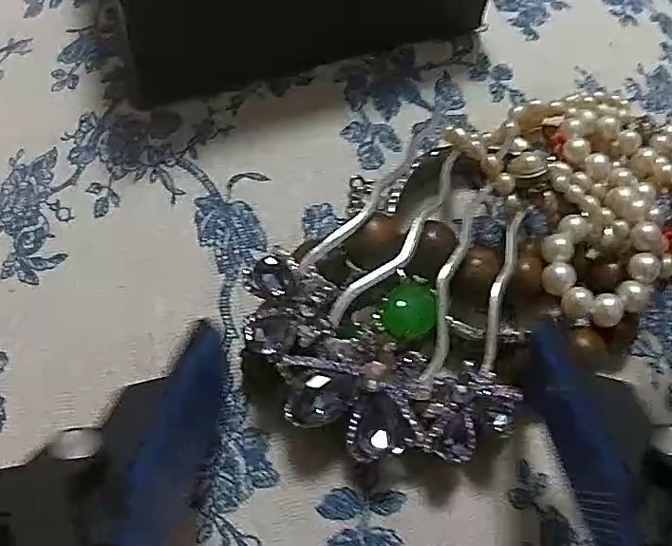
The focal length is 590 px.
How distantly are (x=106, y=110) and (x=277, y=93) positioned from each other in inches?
2.19

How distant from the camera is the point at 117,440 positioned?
0.276 feet

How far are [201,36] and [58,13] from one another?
0.09 metres

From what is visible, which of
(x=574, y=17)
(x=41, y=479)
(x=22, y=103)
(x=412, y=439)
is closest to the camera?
(x=41, y=479)

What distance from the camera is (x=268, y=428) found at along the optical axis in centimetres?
12.8

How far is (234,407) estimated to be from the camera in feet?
0.43

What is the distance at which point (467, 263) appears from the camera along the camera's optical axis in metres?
0.13

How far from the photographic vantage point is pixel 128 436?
8.5 centimetres

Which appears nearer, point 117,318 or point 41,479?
point 41,479

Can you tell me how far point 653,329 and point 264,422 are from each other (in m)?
0.10

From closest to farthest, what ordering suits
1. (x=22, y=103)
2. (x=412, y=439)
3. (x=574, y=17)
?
1. (x=412, y=439)
2. (x=22, y=103)
3. (x=574, y=17)

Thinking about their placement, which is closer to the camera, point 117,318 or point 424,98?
point 117,318

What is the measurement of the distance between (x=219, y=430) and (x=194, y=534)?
2.5cm

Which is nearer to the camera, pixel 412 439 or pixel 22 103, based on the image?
pixel 412 439

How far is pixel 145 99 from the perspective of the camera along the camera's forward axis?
0.543 ft

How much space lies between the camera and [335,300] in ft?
0.39

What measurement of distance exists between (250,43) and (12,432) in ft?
0.42

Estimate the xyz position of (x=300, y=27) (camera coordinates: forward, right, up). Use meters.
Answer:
(0.166, -0.012, 0.074)

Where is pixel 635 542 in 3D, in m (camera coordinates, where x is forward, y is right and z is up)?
(0.066, 0.039, -0.038)

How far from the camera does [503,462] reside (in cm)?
12.6

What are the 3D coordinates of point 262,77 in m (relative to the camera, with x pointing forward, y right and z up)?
(0.178, -0.024, 0.062)

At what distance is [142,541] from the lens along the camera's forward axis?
0.07 m

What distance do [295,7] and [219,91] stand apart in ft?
0.12
